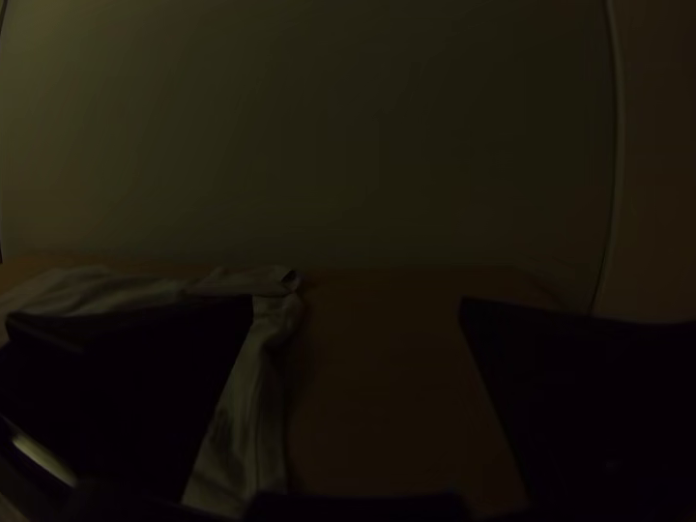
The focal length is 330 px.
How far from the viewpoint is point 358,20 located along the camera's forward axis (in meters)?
0.449

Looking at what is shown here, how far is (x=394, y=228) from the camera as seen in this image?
22.88 inches

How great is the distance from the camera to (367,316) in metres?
0.412

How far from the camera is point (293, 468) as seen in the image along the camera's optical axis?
199mm

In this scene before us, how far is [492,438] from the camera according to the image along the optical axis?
21.1 cm

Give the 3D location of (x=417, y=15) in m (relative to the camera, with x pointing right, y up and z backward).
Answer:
(0.116, 0.410, -0.439)

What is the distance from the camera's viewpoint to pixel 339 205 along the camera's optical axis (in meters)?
0.571

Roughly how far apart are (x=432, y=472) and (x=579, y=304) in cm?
64.1

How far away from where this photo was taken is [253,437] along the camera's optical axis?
0.221 meters

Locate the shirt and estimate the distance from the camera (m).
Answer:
[257, 425], 0.235 m

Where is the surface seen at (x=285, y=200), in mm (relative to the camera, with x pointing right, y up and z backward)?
(-110, 105, -572)

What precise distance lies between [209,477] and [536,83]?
705mm

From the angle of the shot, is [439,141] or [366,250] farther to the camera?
[366,250]

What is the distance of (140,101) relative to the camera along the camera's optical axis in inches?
20.10

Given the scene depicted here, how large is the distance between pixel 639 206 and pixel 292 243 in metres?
0.766

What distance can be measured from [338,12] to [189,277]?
52.2cm

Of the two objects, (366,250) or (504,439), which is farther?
(366,250)

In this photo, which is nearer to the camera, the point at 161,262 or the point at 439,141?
the point at 439,141
